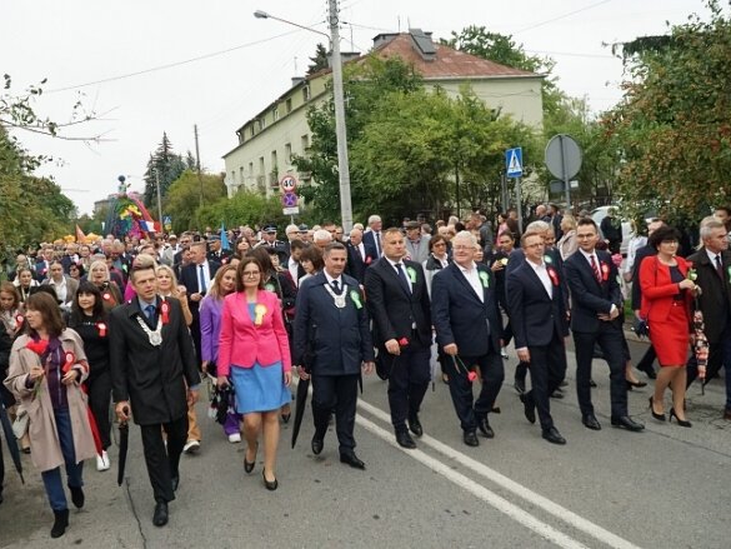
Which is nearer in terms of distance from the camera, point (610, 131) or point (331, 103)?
point (610, 131)

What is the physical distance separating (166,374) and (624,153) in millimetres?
13097

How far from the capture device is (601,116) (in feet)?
34.7

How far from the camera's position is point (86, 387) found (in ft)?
18.2

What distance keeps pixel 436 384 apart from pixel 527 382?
3.51 feet

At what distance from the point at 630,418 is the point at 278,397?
3341mm

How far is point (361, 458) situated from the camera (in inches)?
234

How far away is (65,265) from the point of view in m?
14.3

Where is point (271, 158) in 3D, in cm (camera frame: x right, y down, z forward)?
(-737, -912, 5466)

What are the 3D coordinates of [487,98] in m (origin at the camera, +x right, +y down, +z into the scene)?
(7.16, -10.35, 41.75)

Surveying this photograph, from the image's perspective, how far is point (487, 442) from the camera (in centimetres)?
627

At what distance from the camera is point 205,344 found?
646 centimetres

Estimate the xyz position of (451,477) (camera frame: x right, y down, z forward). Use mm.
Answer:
(653, 1542, 5395)

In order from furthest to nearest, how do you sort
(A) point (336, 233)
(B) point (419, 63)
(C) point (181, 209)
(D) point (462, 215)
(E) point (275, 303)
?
(C) point (181, 209), (B) point (419, 63), (D) point (462, 215), (A) point (336, 233), (E) point (275, 303)

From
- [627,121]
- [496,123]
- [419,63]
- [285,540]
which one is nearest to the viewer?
[285,540]

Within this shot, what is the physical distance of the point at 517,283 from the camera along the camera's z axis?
641 centimetres

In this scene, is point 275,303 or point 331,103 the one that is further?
point 331,103

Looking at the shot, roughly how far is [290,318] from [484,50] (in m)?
53.6

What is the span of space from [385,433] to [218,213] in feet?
136

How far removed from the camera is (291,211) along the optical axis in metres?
18.8

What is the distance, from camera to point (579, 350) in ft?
21.5

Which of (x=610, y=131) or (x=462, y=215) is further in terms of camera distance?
(x=462, y=215)

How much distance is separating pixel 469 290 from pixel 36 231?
7.13m
